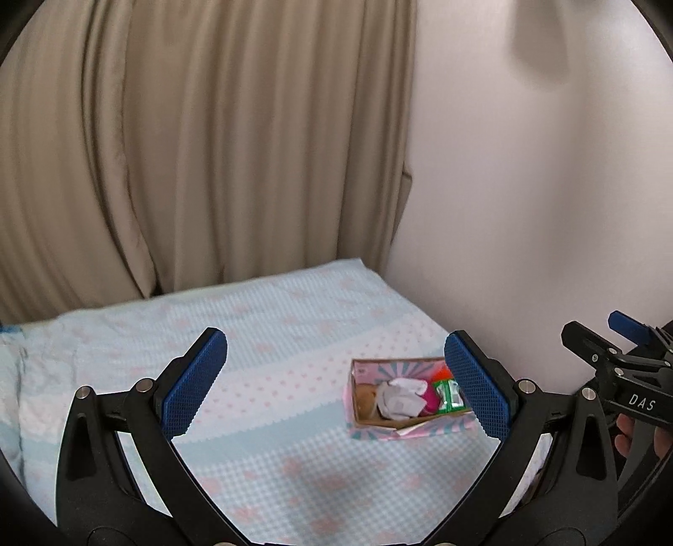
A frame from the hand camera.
(1) Using depth, how far is the spot at pixel 199,148 from the spot at pixel 451,404, in millimeters?
Solution: approximately 1001 millimeters
(2) How far is the spot at pixel 527,297 from me, looking through this camera, in millimeters?
Solution: approximately 631 millimeters
(3) The spot at pixel 532,187 is how far from the camera, in millimeters?
Solution: approximately 556 millimeters
(4) depth from camera for the spot at pixel 231,444
Answer in millimeters.
Solution: approximately 433 millimeters
(5) is the spot at pixel 451,404 closer than 1000 millimeters to the camera
Solution: yes
(6) Need the farther of the spot at pixel 544,271 and the spot at pixel 388,106 from the camera.
Solution: the spot at pixel 388,106
(7) How far away does the spot at pixel 199,148 sit from the point where this was shot, in millimeters?
Solution: approximately 700 millimeters
